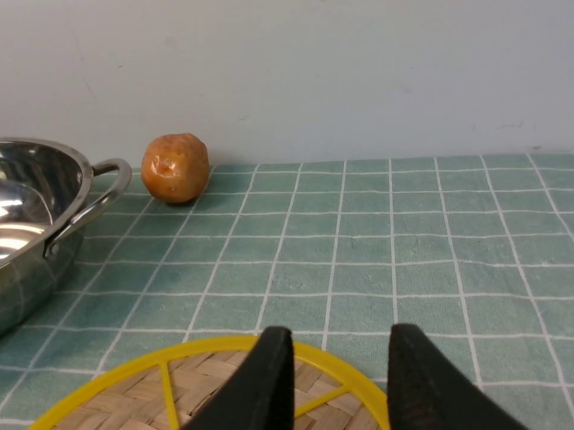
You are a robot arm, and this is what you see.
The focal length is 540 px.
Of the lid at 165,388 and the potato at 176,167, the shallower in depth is the lid.
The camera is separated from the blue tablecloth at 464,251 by 0.394 m.
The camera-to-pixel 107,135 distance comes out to 0.576 m.
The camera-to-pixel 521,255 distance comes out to 0.381 m.
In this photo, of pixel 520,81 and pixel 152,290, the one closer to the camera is pixel 152,290.
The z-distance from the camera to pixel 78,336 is 0.374 m.
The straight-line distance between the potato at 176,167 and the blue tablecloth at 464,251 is 0.255 m.
